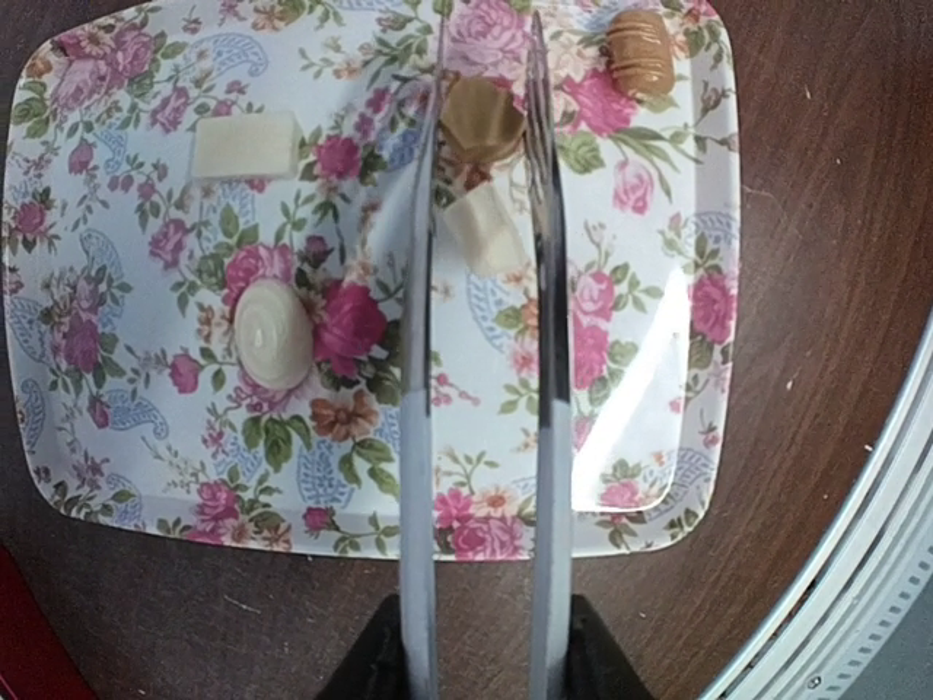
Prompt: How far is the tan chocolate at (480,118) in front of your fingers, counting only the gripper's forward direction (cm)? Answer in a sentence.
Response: Depth-wise, along the approach, the tan chocolate at (480,118) lies in front of the fingers by 8.9 centimetres.

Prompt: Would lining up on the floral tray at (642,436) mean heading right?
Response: yep

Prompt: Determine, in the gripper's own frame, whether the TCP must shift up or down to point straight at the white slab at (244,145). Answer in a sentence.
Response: To aim directly at the white slab at (244,145), the end effector must shift, in its own frame, up.

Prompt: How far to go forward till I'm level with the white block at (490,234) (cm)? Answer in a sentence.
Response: Along where the gripper points, the separation between its tips and the white block at (490,234) is 7.7 centimetres.

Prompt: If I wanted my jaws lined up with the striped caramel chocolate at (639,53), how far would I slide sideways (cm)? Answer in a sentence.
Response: The sideways correction needed to align the end effector with the striped caramel chocolate at (639,53) is 5.0 centimetres to the right.

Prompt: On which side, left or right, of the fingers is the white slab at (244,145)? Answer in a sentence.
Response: In the photo, the white slab at (244,145) is found to the left of the gripper.

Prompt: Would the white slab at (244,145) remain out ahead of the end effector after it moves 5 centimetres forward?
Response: yep

